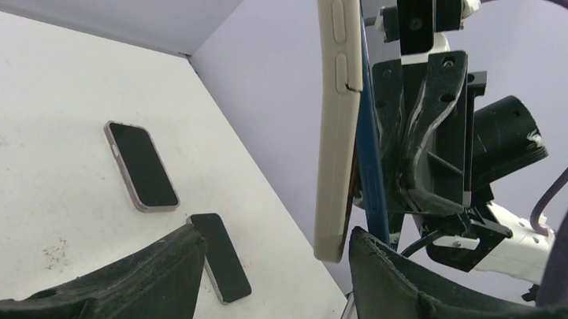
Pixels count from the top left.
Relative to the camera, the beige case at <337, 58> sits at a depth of one hundred three millimetres.
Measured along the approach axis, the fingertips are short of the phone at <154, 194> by two hundred twenty-two millimetres.
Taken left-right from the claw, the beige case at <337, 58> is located twenty-one millimetres to the right.
